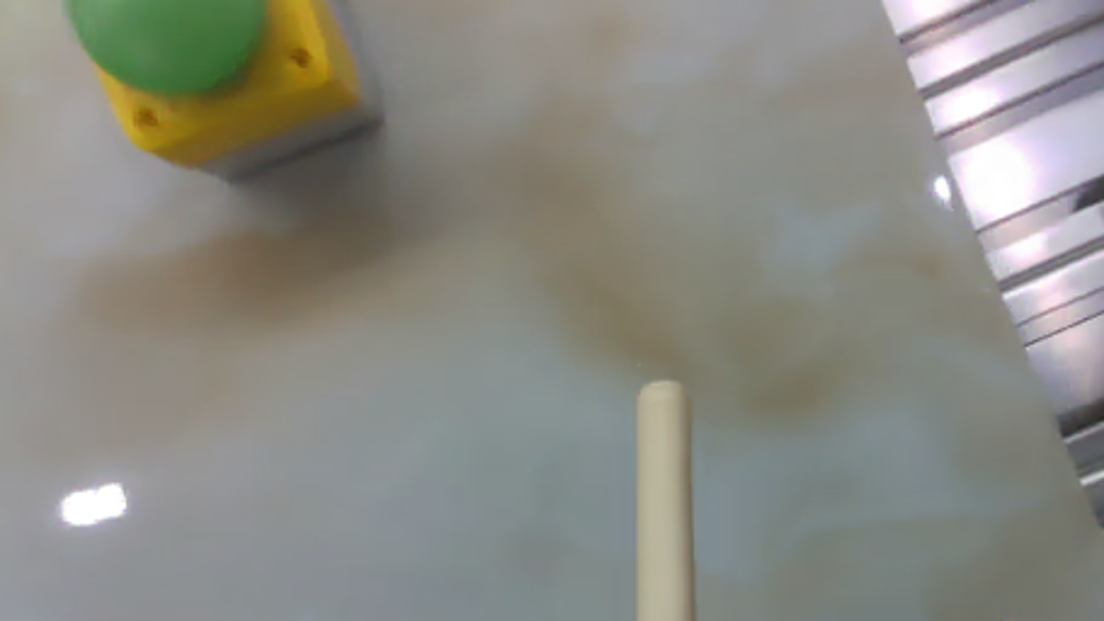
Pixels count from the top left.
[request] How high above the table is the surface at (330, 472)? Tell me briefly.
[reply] The surface at (330, 472) is 0.0cm above the table.
